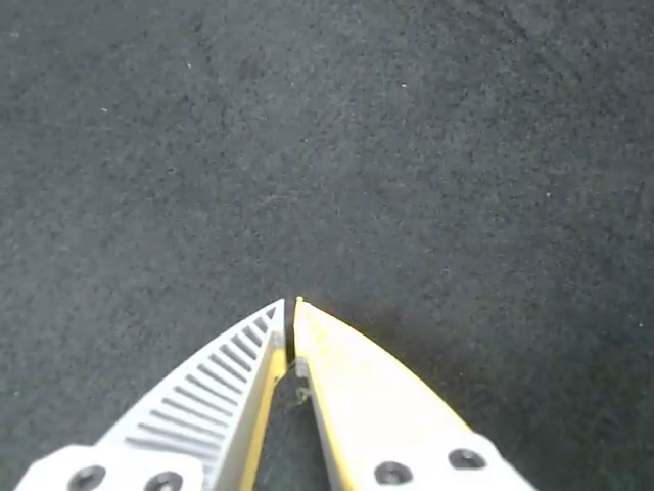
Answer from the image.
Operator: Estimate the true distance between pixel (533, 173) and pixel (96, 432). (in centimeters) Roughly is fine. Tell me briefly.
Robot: Between pixel (533, 173) and pixel (96, 432), the distance is 16 cm.
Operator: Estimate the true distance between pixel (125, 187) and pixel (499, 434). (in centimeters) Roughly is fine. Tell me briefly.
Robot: Between pixel (125, 187) and pixel (499, 434), the distance is 14 cm.
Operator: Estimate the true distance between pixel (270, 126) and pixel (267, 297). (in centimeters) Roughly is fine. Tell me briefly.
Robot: Between pixel (270, 126) and pixel (267, 297), the distance is 6 cm.
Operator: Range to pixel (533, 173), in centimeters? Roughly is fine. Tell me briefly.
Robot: The distance between the lens and pixel (533, 173) is 15 cm.
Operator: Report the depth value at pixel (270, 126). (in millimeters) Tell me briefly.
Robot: Pixel (270, 126) is at a depth of 154 mm.
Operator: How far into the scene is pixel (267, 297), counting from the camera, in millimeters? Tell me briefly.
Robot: From where the picture was taken, pixel (267, 297) is about 146 mm away.
